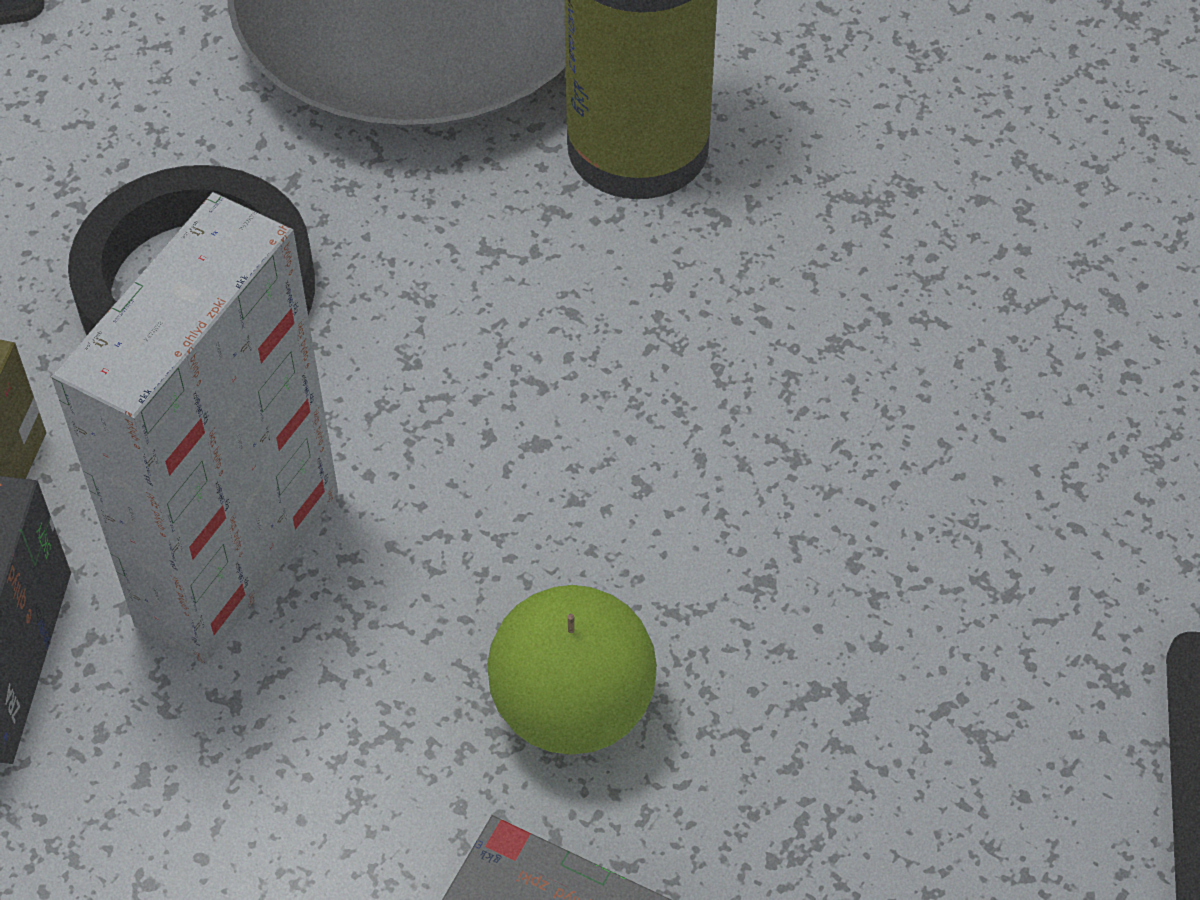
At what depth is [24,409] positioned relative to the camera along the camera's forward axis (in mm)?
957

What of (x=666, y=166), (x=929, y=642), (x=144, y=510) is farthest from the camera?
(x=666, y=166)

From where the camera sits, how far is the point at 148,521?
84.3cm

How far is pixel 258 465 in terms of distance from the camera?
2.911 ft

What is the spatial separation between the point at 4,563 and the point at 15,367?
10.4cm

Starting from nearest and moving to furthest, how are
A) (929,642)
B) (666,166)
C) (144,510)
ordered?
1. (144,510)
2. (929,642)
3. (666,166)

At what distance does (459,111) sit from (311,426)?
221 mm

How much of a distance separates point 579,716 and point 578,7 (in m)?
0.308

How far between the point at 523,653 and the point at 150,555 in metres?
0.144

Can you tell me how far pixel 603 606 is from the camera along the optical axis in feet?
2.868

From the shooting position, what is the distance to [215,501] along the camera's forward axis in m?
0.867

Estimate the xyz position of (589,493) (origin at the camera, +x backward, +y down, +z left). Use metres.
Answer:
(-0.969, 0.018, 0.004)

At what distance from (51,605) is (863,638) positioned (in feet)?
1.063

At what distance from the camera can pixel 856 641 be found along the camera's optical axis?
3.050ft

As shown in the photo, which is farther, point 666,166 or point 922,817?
point 666,166

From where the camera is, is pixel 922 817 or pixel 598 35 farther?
pixel 598 35

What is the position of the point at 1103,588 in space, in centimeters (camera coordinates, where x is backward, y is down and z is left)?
(-94.3, 5.6, -20.4)

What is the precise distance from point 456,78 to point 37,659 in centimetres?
35.1

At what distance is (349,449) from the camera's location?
0.982 m

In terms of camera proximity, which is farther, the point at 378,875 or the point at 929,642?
the point at 929,642

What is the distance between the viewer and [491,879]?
2.765ft

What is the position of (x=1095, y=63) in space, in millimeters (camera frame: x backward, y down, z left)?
(-1107, -184, -236)

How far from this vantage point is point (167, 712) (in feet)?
2.992
